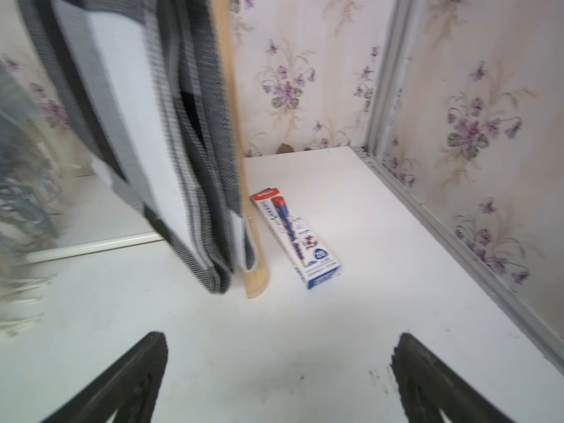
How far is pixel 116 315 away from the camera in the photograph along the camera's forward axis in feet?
0.834

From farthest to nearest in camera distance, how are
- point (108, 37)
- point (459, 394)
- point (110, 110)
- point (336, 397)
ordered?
point (336, 397) → point (110, 110) → point (108, 37) → point (459, 394)

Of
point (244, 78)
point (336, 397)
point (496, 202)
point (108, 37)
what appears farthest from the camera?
point (244, 78)

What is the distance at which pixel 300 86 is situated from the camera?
1.679 ft

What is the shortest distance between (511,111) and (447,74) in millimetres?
124

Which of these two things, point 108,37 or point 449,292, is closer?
point 108,37

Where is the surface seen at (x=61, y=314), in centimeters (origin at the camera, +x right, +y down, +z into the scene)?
(-24.4, 10.6, 25.4)

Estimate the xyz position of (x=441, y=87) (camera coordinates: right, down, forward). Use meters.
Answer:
(0.280, -0.203, 0.425)

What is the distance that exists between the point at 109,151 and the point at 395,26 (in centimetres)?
53.6

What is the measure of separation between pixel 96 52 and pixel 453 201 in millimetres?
514

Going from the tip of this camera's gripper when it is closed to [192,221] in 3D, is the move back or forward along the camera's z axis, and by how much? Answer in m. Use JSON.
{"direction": "forward", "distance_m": 0.077}

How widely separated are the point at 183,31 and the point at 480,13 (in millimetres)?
449

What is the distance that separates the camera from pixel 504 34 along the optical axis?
328mm

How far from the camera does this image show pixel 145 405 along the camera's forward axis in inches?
3.38

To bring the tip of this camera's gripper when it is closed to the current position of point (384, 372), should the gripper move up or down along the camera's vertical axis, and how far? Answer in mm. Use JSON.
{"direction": "down", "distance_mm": 90}

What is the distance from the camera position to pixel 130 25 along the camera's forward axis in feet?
0.375

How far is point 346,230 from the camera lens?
0.362 m

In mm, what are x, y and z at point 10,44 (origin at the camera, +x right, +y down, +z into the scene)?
(-449, -256, 375)

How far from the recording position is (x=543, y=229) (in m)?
0.311

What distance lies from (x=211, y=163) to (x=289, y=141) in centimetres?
43.3

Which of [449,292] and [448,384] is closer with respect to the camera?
[448,384]

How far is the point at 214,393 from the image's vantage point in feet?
0.679

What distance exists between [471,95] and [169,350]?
1.721ft

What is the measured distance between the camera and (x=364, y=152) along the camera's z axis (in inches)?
23.64

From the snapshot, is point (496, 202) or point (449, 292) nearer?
point (449, 292)

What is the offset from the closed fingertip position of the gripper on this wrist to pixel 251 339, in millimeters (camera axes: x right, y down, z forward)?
(-29, 72, 147)

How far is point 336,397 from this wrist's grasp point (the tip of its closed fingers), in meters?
0.161
